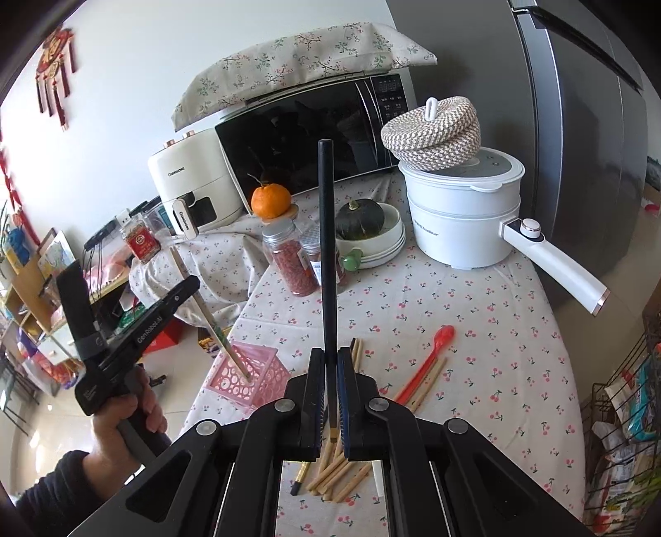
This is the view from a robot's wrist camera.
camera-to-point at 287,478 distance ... 252 mm
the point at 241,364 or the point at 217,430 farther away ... The point at 241,364
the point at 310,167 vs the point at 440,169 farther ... The point at 310,167
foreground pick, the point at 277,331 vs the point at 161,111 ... The point at 277,331
